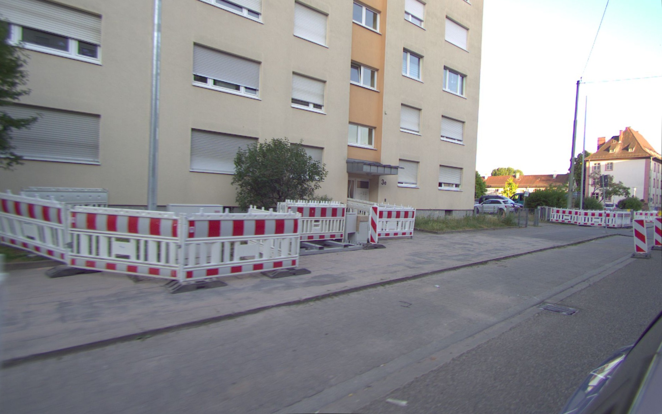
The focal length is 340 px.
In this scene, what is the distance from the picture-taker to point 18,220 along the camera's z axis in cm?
616

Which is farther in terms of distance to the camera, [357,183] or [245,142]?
[357,183]

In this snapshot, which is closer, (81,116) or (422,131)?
(81,116)

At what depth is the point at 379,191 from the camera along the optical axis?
16.8 meters

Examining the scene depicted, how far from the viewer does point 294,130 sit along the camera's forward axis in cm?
1378

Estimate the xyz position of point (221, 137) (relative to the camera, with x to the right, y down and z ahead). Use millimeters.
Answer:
(-3725, -2233, 12155)

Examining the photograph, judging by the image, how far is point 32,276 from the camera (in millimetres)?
5311

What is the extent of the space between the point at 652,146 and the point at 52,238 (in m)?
102

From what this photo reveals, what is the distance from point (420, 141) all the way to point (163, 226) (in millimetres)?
15687

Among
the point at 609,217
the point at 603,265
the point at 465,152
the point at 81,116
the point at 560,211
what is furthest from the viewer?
the point at 560,211

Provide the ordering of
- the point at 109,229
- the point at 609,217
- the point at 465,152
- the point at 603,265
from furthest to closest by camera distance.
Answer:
the point at 609,217, the point at 465,152, the point at 603,265, the point at 109,229

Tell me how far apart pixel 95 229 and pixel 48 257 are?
147 cm

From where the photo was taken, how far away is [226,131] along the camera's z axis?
39.7 feet

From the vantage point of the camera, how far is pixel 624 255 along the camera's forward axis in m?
10.7

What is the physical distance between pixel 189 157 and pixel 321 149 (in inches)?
216

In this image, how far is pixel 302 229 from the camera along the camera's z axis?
6417mm

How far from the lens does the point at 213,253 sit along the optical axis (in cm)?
762

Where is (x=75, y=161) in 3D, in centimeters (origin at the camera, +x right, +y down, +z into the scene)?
(-702, -110, 958)

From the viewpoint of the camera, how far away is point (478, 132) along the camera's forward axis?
71.4 ft

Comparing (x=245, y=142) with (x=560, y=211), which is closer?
(x=245, y=142)

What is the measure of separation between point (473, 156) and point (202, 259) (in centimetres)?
1898

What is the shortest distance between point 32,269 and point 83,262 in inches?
43.0

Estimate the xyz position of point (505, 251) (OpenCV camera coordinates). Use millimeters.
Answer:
(5164, 1332, 9857)
